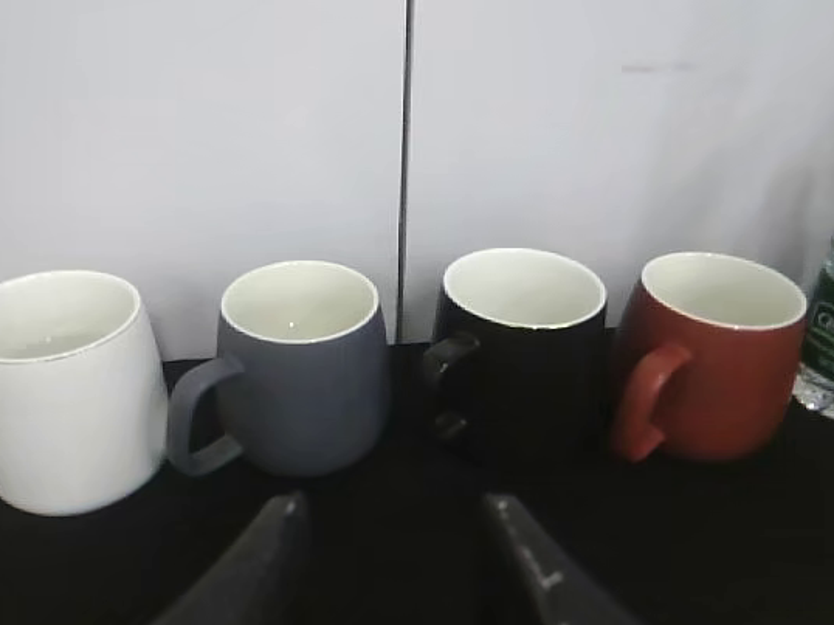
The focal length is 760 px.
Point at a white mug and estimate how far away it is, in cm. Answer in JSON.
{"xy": [58, 372], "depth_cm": 29.8}
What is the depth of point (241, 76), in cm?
36.9
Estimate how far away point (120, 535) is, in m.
0.32
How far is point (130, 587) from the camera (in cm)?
29.7
